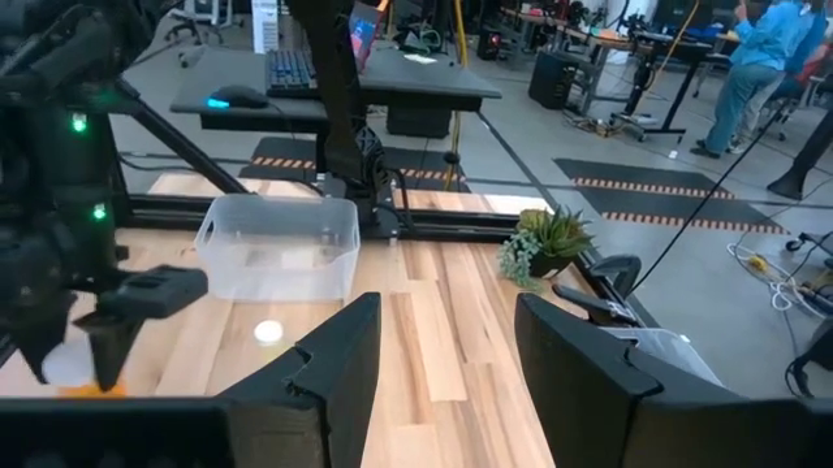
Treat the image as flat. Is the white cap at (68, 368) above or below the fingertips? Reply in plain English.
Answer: In the image, the white cap at (68, 368) is below the fingertips.
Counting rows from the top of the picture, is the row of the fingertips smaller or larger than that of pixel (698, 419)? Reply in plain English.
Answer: The row number is smaller for the fingertips.
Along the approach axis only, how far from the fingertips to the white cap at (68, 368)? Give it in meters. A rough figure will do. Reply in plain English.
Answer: About 0.15 metres, forward only.
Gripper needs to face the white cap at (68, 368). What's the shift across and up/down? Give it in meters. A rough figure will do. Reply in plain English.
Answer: Go 0.26 metres to the left and 0.14 metres down.
